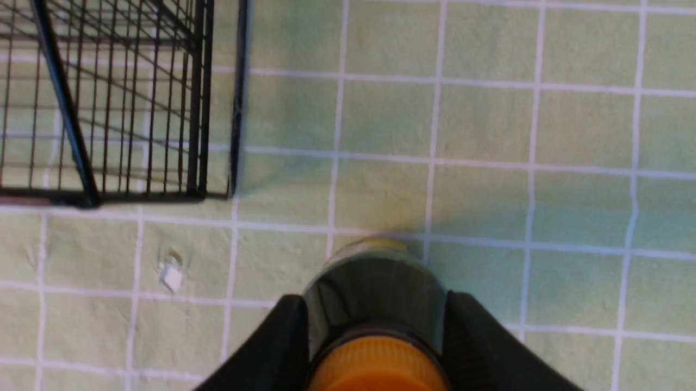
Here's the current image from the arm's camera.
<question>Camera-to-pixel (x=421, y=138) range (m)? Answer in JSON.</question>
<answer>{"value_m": 0.250}</answer>
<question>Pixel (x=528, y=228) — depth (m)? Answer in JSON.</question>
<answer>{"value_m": 0.247}</answer>
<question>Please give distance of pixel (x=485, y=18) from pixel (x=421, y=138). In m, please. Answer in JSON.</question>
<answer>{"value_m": 0.068}</answer>
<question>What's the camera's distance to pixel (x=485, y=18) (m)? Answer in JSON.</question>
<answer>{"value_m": 0.248}</answer>
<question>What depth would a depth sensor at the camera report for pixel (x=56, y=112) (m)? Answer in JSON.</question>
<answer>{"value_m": 0.257}</answer>
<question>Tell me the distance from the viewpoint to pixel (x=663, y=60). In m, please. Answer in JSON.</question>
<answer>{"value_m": 0.244}</answer>
